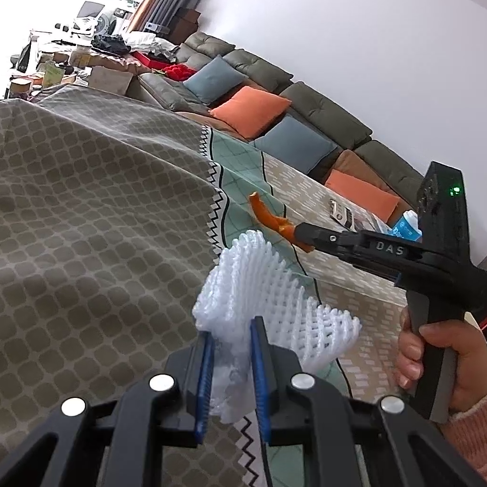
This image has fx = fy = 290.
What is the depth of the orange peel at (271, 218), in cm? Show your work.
Real size ≈ 8.1 cm
Endpoints: (248, 198), (309, 252)
Apparent size = √((309 − 248)² + (252 − 198)²) = 81 px
Distance from the camera = focal length × real size ÷ apparent size = 290 × 8.1 ÷ 81 = 29.0 cm
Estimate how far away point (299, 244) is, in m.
0.278
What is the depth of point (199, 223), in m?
0.243
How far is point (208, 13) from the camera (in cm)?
247.9
